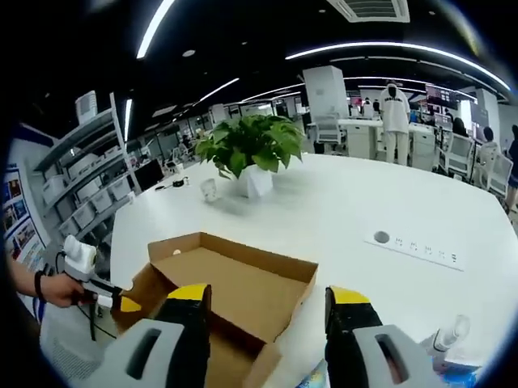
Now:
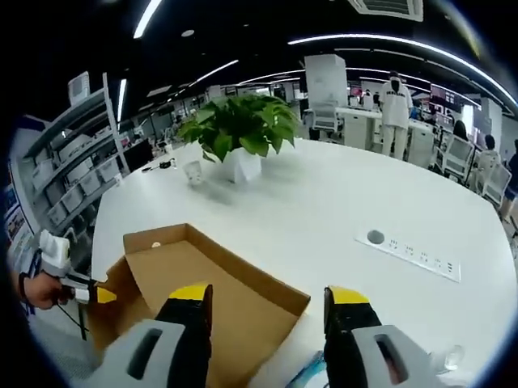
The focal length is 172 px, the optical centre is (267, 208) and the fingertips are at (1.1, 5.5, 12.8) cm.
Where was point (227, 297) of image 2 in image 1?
[249, 288]
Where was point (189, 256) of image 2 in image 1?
[211, 259]
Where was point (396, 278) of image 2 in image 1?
[403, 271]
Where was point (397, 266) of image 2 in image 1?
[403, 261]
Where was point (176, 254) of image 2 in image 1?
[198, 258]
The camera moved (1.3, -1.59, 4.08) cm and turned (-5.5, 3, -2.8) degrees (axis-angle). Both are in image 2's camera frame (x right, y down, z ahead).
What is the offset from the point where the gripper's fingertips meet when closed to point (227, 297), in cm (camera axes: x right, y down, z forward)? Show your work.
Same point in image 1: (249, 288)
Lens distortion: too large to triangulate
Depth ~ 20.7 cm
Right of the camera ~ -5.5 cm
Down from the camera ~ 12.3 cm
Offset = (right, down, depth) - fingertips = (-5.5, 12.3, 20.7) - (1.1, 5.5, 12.8) = (-6.6, 6.8, 7.9) cm
Between the fingers? no
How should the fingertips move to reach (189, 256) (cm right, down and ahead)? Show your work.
Same point in image 1: (211, 259)
Lens distortion: too large to triangulate
Depth ~ 28.9 cm
Right of the camera ~ -14.6 cm
Down from the camera ~ 9.1 cm
Offset = (right, down, depth) - fingertips = (-14.6, 9.1, 28.9) - (1.1, 5.5, 12.8) = (-15.7, 3.6, 16.1) cm
Between the fingers? no
